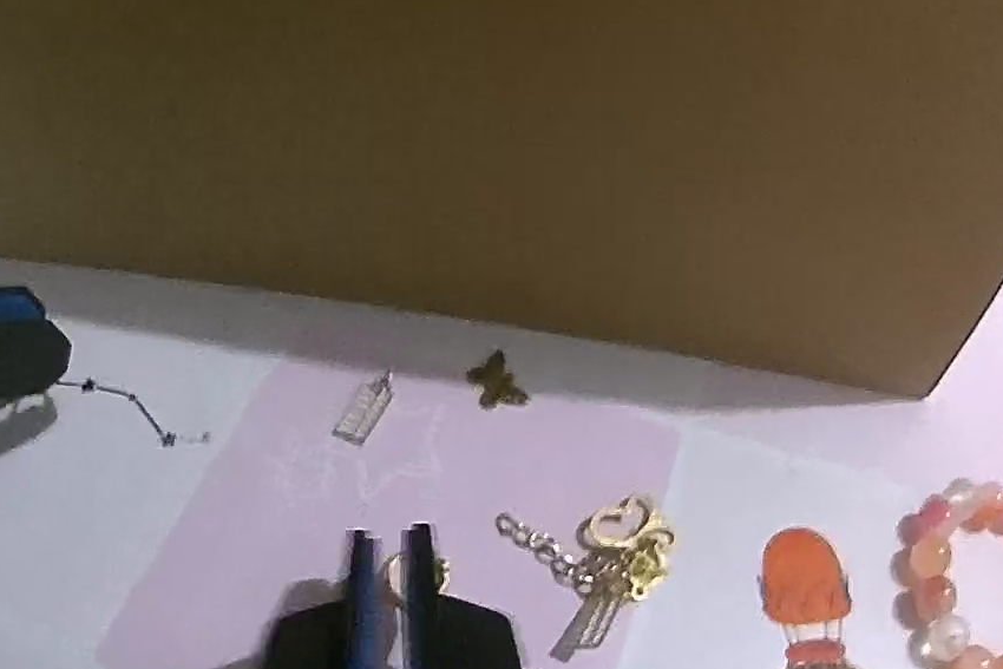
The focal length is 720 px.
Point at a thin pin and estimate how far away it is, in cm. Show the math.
Position in the image: (371, 402)
Opposite edges: (347, 441), (389, 370)
Size in pixels = sqrt((389 - 347)**2 + (441 - 370)**2) = 82 px
Physical size ~ 1.9 cm
Distance = focal length * physical size / size in pixels = 720 * 1.9 / 82 = 16.7 cm
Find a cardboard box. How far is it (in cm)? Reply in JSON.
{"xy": [705, 72], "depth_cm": 10.4}
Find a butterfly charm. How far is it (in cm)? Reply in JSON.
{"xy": [495, 381], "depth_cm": 16.4}
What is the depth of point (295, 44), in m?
0.13
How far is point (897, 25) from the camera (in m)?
0.08
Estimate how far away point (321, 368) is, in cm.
17.1
